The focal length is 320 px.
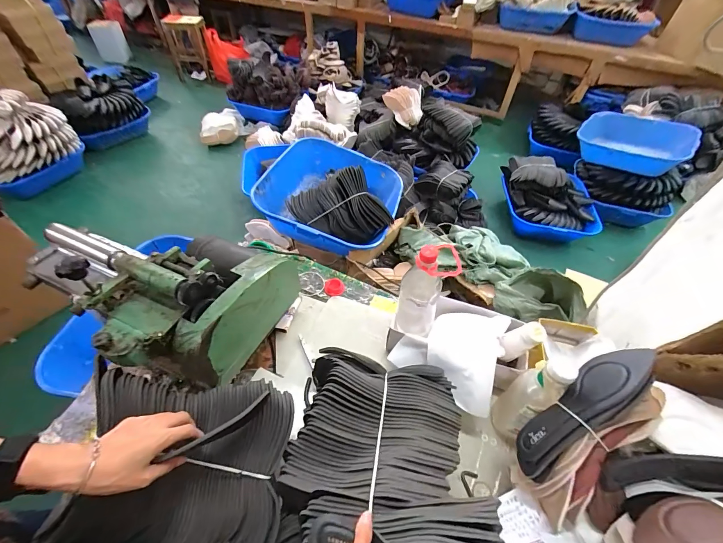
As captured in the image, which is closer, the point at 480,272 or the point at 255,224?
the point at 480,272

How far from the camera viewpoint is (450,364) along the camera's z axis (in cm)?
62.2

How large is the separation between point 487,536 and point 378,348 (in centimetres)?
40.7

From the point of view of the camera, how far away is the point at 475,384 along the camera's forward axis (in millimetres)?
596

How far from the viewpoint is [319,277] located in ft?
2.831

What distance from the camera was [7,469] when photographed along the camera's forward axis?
1.062 ft

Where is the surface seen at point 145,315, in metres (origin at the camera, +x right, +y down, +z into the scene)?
(-0.344, 0.070, 0.514)

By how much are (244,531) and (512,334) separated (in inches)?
21.89

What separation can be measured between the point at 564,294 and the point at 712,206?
1.414 ft

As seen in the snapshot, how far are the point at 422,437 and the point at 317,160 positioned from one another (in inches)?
50.90

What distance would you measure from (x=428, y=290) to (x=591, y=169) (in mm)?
2051

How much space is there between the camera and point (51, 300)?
1.491 metres

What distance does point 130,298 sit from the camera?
53.5 centimetres

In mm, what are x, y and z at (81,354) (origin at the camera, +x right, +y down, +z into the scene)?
(-799, 236, 920)

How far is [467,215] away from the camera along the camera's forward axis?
170.3cm

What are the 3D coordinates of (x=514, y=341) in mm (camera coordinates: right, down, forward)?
(287, 131, 603)

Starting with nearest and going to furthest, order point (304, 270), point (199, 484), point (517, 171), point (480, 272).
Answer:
point (199, 484), point (304, 270), point (480, 272), point (517, 171)

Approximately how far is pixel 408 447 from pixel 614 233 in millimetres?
2182

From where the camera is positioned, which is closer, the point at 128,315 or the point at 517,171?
the point at 128,315

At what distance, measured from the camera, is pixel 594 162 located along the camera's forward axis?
6.647 feet

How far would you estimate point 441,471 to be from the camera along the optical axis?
46.7 cm

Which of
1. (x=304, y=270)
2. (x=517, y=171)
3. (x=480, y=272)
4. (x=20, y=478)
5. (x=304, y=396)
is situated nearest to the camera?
(x=20, y=478)

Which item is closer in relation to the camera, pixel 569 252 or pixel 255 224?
pixel 255 224
